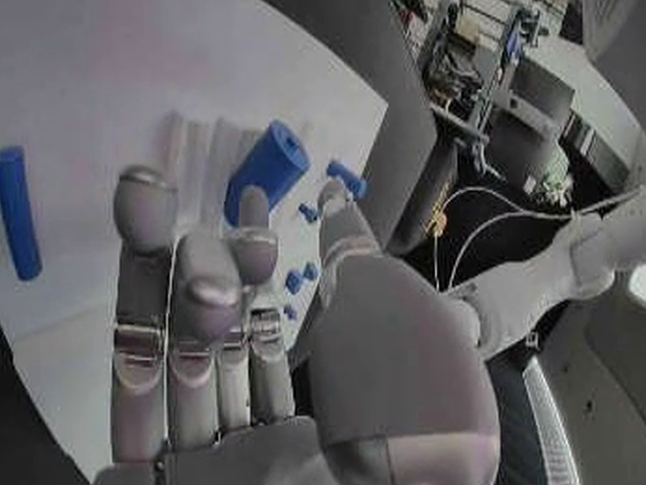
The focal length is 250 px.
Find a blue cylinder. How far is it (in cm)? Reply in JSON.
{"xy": [266, 170], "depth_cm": 15.2}
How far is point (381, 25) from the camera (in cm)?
20.9
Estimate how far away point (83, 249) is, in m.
0.117
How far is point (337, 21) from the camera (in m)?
0.170
